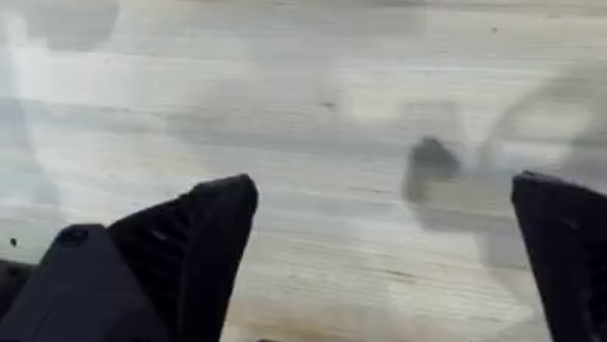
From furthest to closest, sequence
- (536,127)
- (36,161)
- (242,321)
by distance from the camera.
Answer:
(36,161) > (242,321) > (536,127)

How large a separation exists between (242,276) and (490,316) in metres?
0.201

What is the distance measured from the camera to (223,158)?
474 mm

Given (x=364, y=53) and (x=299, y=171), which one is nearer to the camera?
(x=364, y=53)

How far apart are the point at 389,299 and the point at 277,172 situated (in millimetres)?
132

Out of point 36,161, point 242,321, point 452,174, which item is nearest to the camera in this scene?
point 452,174

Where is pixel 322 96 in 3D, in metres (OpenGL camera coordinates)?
(0.015, 0.057, -0.436)

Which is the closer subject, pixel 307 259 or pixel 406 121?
pixel 406 121

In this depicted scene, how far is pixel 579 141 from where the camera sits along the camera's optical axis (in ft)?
1.212

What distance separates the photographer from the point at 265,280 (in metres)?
0.472

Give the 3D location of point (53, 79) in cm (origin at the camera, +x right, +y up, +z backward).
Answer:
(-21.7, 8.1, -52.7)

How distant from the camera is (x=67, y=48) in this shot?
518 millimetres

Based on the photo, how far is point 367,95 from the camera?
422 mm

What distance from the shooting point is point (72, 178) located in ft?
1.744

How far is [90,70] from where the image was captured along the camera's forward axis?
0.512m

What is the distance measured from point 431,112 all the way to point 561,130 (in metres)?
0.092

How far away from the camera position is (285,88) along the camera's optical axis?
44.7 centimetres

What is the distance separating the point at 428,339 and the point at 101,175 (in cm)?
31.0

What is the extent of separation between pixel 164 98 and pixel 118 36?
0.067 m

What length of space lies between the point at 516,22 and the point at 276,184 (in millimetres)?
220

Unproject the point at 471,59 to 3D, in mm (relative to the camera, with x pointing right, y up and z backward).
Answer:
(120, 80, -391)

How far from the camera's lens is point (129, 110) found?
50.2 centimetres

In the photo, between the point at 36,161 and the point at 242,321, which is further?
the point at 36,161
